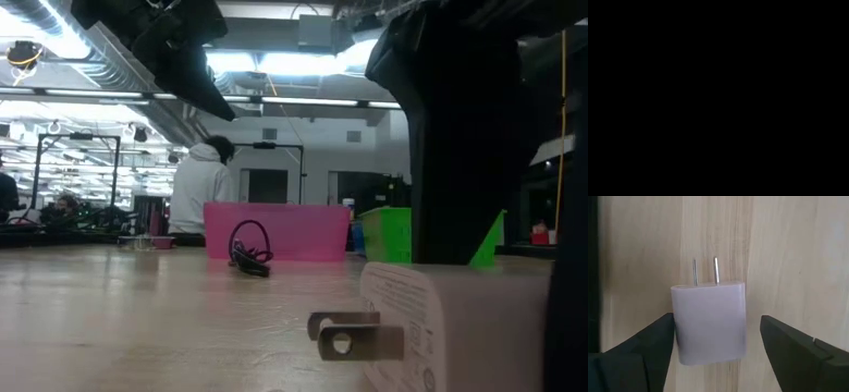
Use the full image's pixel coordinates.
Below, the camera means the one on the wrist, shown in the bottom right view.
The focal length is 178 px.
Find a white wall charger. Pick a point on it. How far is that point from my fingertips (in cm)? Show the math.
Where the fingertips would meet: pixel (724, 324), depth ≈ 10.9 cm
White wall charger: pixel (709, 321), depth ≈ 9.4 cm
Ahead = object depth − fingertip depth = 9.4 − 10.9 = -1.5 cm
Right of the fingertips ≈ -0.9 cm
Down from the fingertips ≈ -0.4 cm
Distance = √(ahead² + right² + down²) = √((-1.5)² + (-0.9)² + (-0.4)²) = 1.8 cm
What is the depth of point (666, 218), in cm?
11.2
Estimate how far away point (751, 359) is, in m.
0.131
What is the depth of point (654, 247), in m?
0.113
